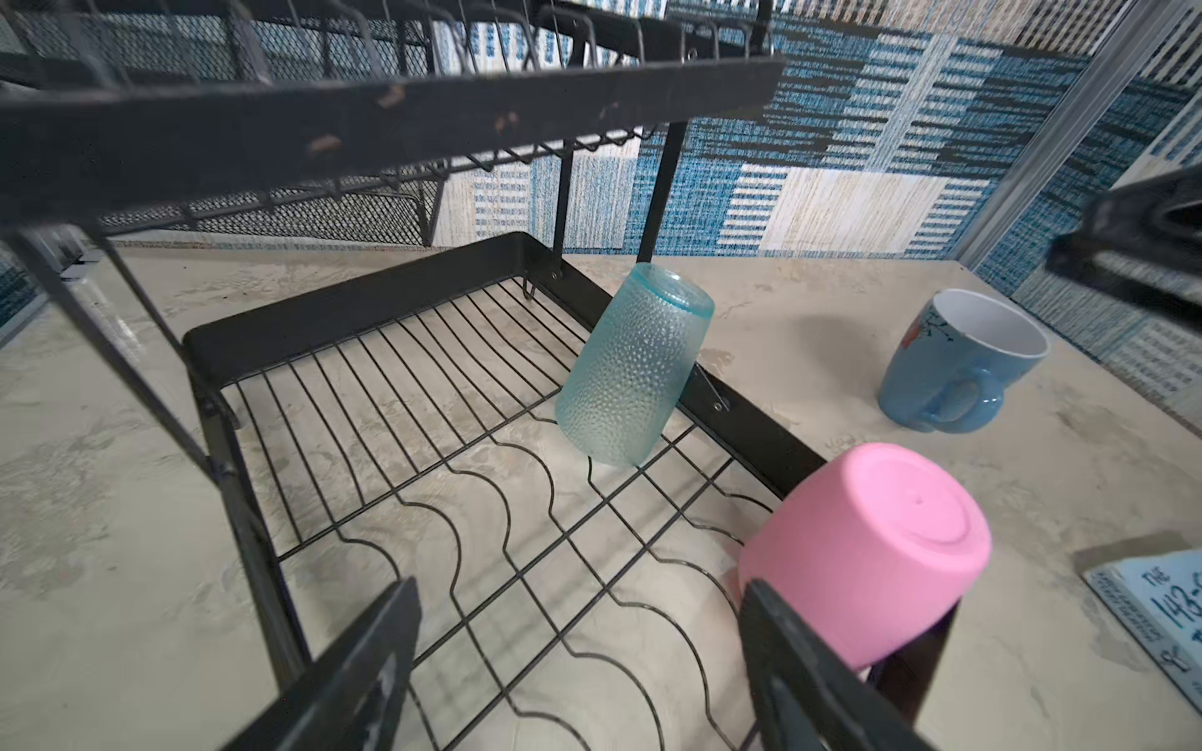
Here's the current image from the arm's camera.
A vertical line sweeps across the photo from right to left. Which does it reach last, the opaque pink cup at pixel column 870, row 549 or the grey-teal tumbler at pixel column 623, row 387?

the grey-teal tumbler

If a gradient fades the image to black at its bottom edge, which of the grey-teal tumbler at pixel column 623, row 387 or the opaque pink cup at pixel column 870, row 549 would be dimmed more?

the opaque pink cup

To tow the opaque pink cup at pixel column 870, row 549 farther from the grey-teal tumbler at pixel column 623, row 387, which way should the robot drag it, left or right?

right

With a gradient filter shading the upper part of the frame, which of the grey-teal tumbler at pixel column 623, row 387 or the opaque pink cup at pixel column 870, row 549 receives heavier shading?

the grey-teal tumbler

